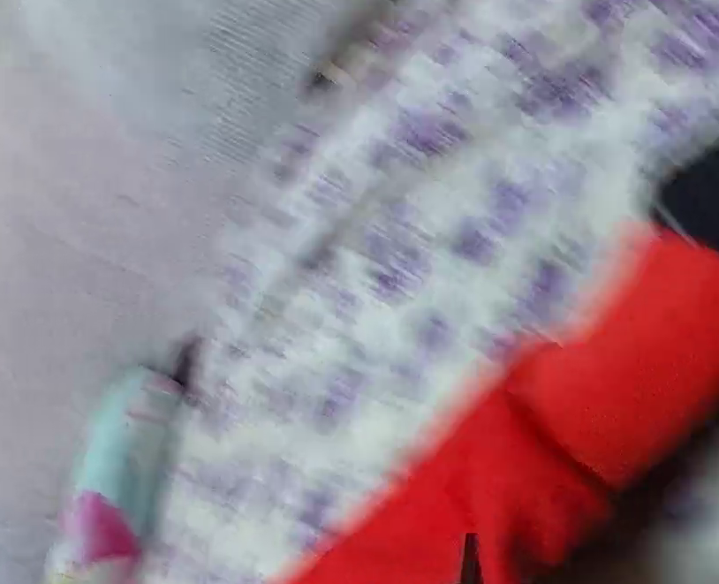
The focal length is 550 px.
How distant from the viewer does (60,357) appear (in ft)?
2.498

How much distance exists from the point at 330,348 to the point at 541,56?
0.251 meters

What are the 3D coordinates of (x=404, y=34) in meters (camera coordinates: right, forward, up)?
(0.027, 0.457, 0.237)

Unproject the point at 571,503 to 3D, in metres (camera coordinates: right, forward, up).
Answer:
(0.044, 0.101, -0.044)

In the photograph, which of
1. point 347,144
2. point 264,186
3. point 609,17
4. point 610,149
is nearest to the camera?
point 610,149

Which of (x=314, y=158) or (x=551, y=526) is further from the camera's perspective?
(x=314, y=158)

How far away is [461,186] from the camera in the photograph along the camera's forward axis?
33.5 centimetres

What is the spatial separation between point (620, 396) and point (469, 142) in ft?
0.946

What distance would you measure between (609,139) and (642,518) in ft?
0.614

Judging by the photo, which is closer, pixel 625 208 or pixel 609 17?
pixel 625 208

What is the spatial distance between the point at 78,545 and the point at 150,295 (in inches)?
13.30

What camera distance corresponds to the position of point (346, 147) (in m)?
0.463

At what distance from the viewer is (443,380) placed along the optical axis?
0.747ft

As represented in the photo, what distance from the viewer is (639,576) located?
0.325 ft

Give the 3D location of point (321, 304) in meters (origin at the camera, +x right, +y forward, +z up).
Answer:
(-0.031, 0.442, -0.009)

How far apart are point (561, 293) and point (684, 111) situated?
0.106 m

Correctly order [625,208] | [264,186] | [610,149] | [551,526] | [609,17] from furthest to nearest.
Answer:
[264,186], [609,17], [610,149], [625,208], [551,526]

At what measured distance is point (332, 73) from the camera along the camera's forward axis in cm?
53.5

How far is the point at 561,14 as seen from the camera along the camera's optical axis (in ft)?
1.070

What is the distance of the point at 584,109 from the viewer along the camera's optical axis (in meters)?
0.269

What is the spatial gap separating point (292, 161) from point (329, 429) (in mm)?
300

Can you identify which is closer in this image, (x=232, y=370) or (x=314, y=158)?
(x=314, y=158)

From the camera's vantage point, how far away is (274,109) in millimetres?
551
